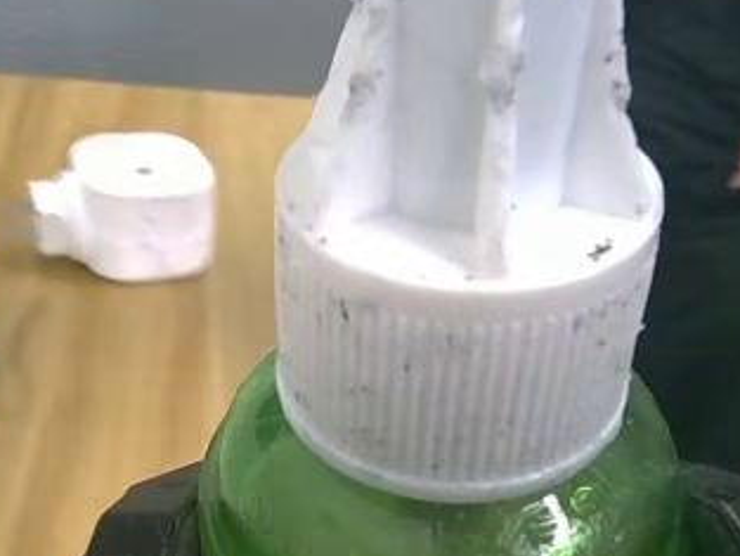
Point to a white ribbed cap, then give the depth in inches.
[466, 360], 2 in

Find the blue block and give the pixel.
This image doesn't seem to have a blue block in it.

